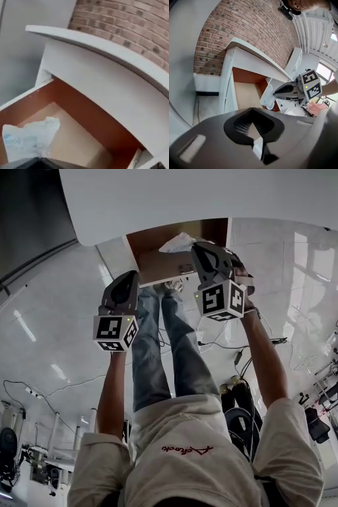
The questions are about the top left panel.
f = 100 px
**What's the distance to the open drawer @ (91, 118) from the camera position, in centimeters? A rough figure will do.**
Somewhere near 26 centimeters.

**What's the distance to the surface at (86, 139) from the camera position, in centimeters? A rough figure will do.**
Somewhere near 27 centimeters.

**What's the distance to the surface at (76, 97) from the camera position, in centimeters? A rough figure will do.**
Somewhere near 26 centimeters.

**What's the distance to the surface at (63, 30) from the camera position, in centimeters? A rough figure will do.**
Somewhere near 14 centimeters.

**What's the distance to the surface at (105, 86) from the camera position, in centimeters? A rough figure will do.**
Somewhere near 18 centimeters.

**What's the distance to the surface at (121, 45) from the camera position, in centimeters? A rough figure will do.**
Somewhere near 68 centimeters.

